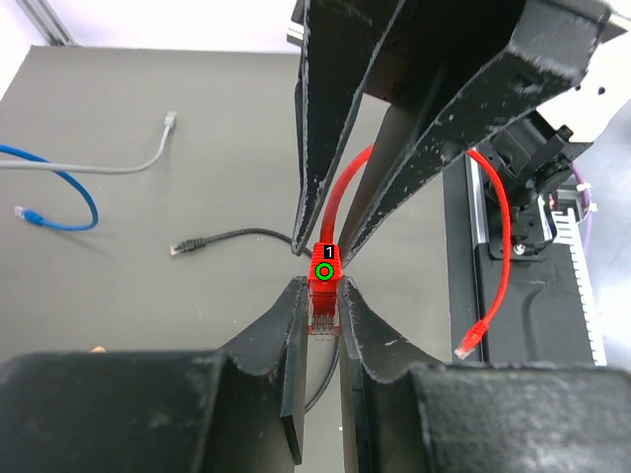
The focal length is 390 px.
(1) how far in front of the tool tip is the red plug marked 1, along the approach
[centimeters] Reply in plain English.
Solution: The remaining forward travel before the fingers are even with the red plug marked 1 is 0.6 cm.
